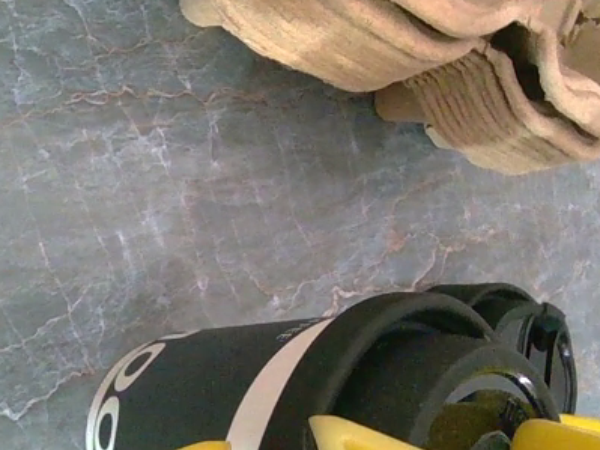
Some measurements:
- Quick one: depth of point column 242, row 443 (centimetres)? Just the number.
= 11.0
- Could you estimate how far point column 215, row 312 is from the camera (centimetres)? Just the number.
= 22.1
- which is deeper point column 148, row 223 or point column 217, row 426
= point column 148, row 223
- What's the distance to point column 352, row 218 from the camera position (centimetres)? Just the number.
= 27.4
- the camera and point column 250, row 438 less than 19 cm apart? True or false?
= True.
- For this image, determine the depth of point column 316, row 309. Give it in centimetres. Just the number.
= 25.4
